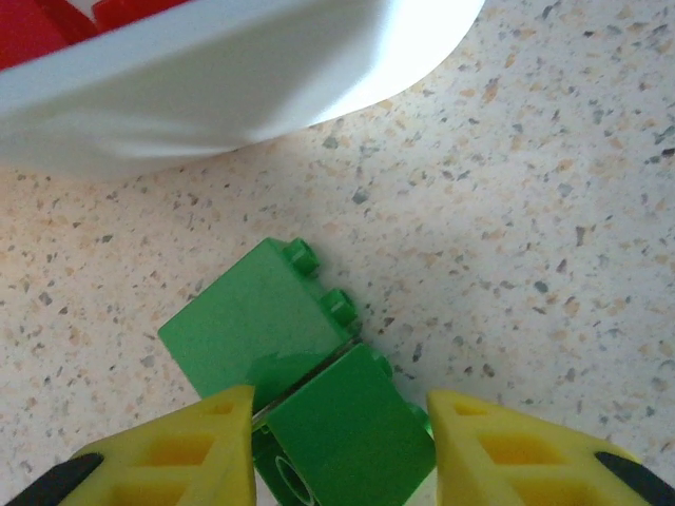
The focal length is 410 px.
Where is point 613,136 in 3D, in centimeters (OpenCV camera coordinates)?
(6.7, -3.0, 10.0)

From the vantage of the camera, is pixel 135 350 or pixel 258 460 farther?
pixel 135 350

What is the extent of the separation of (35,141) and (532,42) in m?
0.112

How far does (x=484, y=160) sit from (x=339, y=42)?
0.188 ft

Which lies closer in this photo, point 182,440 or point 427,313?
point 182,440

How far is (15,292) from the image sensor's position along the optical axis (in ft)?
0.426

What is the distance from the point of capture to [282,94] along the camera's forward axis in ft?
0.255

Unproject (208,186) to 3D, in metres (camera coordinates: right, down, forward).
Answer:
(-0.038, -0.021, 0.119)

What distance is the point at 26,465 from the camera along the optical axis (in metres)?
0.126

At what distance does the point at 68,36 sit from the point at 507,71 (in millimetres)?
105

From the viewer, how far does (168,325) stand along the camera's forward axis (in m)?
0.103

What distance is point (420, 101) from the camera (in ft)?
0.357

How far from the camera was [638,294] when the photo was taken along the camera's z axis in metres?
0.097

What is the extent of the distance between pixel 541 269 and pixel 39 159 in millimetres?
113

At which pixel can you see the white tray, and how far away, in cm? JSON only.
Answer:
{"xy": [212, 95], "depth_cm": 6.7}

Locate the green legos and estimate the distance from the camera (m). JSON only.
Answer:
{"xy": [254, 317], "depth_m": 0.099}

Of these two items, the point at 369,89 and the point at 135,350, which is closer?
the point at 369,89

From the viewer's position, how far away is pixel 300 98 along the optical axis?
8.4cm

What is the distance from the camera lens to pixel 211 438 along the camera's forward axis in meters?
0.070
